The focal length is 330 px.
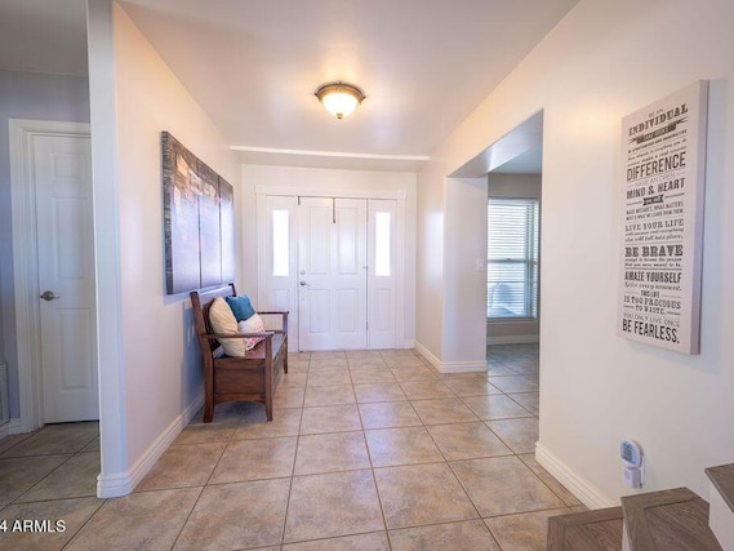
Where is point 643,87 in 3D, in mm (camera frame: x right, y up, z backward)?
(1081, 735, -1264)

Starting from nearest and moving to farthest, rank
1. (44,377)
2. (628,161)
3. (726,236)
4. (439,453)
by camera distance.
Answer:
(726,236), (628,161), (439,453), (44,377)

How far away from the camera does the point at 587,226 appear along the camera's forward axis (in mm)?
1544

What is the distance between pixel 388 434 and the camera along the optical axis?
90.8 inches

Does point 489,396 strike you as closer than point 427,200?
Yes

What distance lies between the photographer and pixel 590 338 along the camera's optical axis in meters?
1.54

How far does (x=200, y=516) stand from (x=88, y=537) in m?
0.43

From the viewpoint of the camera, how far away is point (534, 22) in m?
1.73

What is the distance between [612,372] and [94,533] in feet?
7.69

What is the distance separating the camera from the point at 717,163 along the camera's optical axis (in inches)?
39.7

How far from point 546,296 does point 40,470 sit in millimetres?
3013

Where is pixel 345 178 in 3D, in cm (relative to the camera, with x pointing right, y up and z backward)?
(-28, 126, -440)

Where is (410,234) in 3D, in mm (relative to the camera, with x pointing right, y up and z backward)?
(607, 558, -4521)

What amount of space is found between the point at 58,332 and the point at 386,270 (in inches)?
128

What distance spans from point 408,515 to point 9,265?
2.90m

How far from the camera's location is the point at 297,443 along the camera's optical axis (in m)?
2.22

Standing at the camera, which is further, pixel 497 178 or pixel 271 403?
pixel 497 178

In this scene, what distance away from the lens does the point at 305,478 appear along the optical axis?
6.07 feet

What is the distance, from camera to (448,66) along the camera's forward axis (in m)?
2.17

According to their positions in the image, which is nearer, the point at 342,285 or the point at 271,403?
the point at 271,403

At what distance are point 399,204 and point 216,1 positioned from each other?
307cm

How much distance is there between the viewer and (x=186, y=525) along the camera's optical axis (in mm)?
1535

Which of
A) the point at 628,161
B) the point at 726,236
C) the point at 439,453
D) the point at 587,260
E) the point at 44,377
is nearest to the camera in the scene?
the point at 726,236
